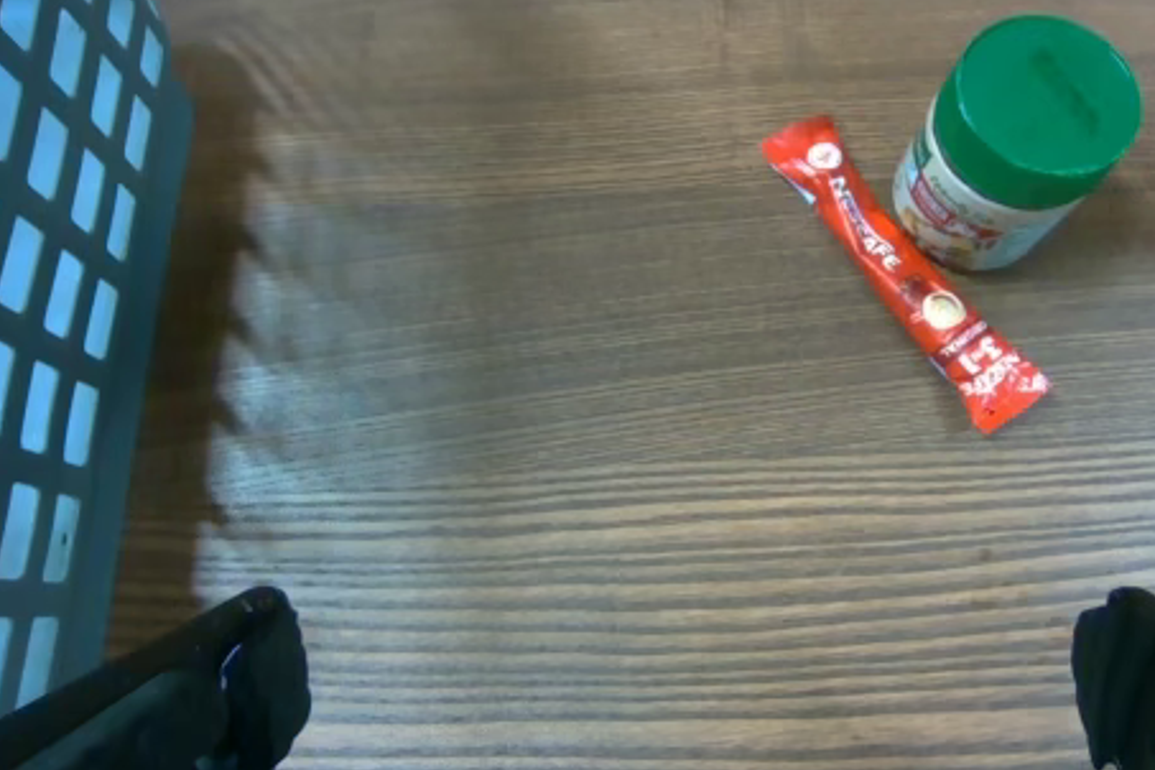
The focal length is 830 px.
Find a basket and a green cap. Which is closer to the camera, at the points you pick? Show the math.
Basket: pixel (34, 95), depth ~ 24.1 cm
Green cap: pixel (1038, 108), depth ~ 28.2 cm
Comparison: 24.1 < 28.2
Closer: basket
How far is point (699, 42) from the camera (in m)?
0.385
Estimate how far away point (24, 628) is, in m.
0.235
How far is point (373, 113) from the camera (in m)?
0.367
